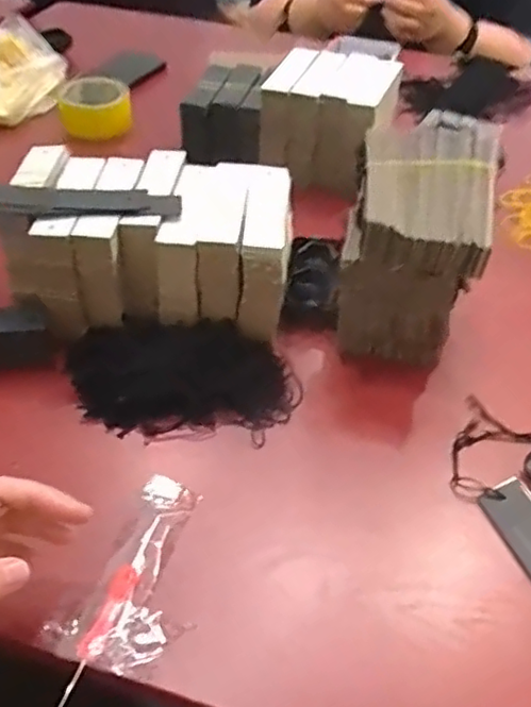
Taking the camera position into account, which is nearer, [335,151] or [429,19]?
[335,151]

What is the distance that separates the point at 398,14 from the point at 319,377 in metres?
0.87

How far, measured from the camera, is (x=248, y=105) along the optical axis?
80.6cm

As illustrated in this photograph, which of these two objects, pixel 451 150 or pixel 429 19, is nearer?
pixel 451 150

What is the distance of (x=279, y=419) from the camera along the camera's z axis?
0.54 meters

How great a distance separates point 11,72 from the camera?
92.0 cm

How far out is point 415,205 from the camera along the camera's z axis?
0.52m

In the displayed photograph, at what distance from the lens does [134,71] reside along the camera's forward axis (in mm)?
1035

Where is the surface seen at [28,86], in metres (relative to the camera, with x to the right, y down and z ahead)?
(-0.307, -0.342, 0.895)

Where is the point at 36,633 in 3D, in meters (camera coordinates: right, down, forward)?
(-0.142, 0.174, 0.394)

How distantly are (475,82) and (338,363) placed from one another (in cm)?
70.4

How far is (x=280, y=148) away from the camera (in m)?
0.81

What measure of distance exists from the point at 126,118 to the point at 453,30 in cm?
71.5

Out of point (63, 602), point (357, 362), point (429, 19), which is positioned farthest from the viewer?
point (429, 19)

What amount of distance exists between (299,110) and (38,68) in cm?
37.5

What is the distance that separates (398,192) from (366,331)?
112 millimetres

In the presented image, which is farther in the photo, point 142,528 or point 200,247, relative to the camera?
point 200,247

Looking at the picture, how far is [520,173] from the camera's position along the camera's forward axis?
996mm

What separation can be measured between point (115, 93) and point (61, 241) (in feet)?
1.50

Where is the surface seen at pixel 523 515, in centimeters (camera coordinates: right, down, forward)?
(18.2, 11.5, 46.5)

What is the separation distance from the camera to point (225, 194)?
1.964ft

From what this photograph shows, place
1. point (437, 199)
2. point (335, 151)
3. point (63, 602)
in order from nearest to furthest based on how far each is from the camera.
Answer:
point (63, 602) → point (437, 199) → point (335, 151)

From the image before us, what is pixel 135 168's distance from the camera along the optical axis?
611mm
